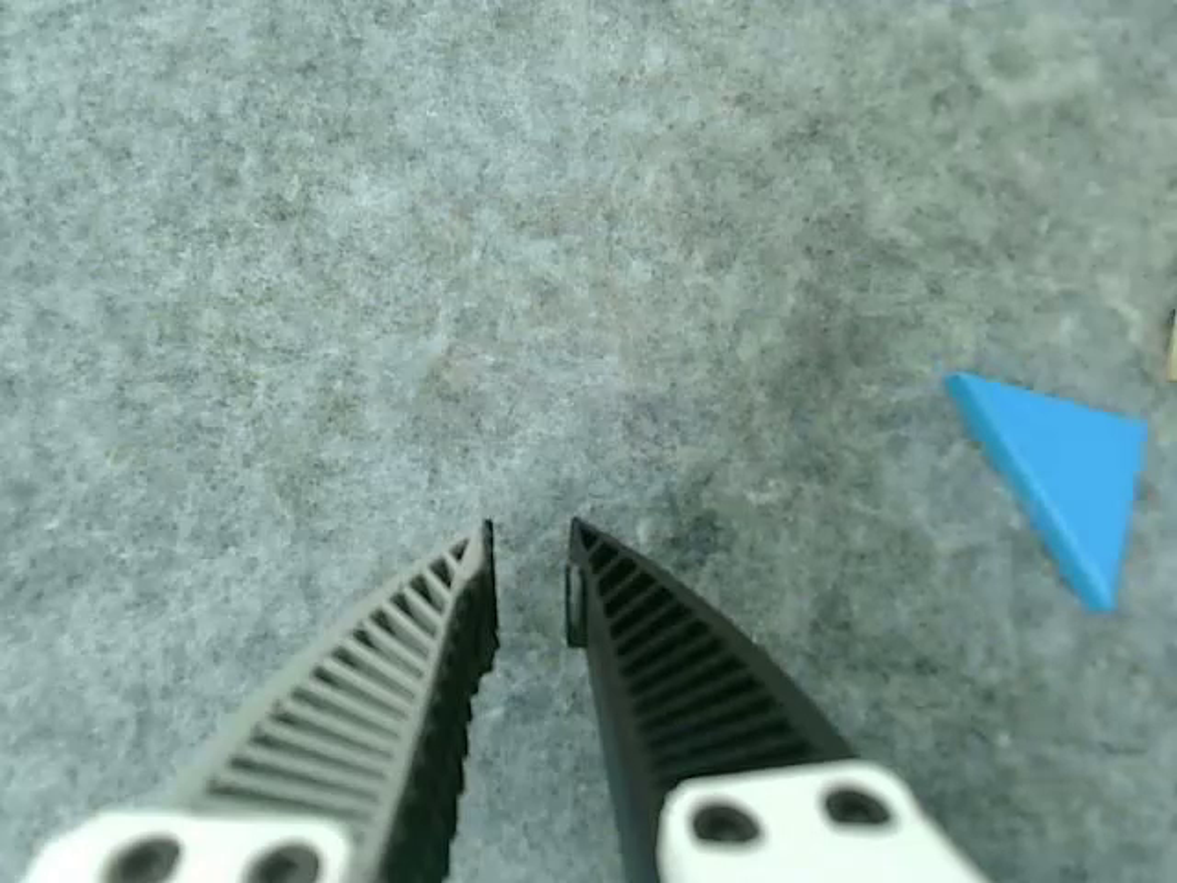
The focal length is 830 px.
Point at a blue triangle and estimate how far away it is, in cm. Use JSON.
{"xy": [1058, 462], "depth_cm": 14.4}
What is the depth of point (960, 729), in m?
0.139
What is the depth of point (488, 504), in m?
0.146
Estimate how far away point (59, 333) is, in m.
0.150
